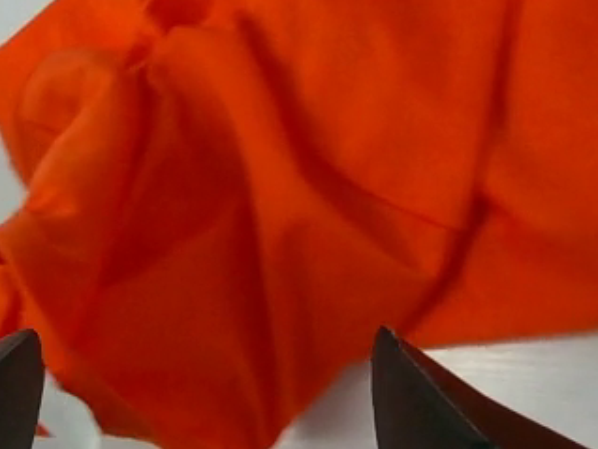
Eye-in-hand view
Pixel x=74, y=310 further away than pixel x=266, y=171? Reply YES or NO. Answer: NO
From the camera, how far is the shirt near x=365, y=130, in cm? Number only. Answer: 27.9
Say the depth of pixel x=597, y=333. I need it in cm. Number only. Answer: 24.0
Estimate the camera's range to pixel x=371, y=81. I need it in cm. Number only. Answer: 28.5
Pixel x=493, y=156: less than 21 centimeters from camera? Reply YES or NO. Answer: NO
how about pixel x=589, y=322, is it farther than 10 centimeters from the camera
Reply YES or NO. Answer: YES
Estimate how far from the lens pixel x=487, y=299 is. I need it in cm. Number only. Answer: 25.5
How far is pixel x=371, y=81 located from the shirt near x=365, y=130, in cm? Number only. Answer: 2.0
